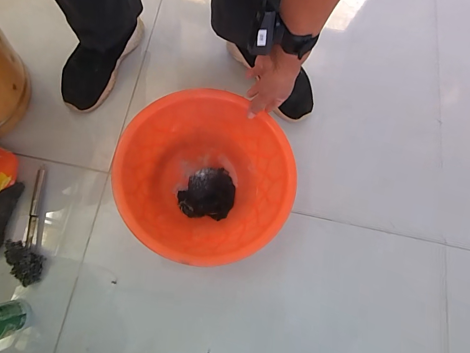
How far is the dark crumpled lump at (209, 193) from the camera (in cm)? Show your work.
Edges: (176, 194), (235, 193)
Actual span ≈ 13.1 cm
Span in the image = √((235 - 176)² + (194 - 193)²) = 59 px
Focal length ≈ 300 px
Depth = focal length × actual span / span in the image = 300 × 13.1 / 59 = 66.6 cm
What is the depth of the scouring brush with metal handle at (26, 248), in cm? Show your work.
Edges: (38, 169), (38, 282)
Actual span ≈ 23.8 cm
Span in the image = 282 - 169 = 113 px
Depth = focal length × actual span / span in the image = 300 × 23.8 / 113 = 63.2 cm
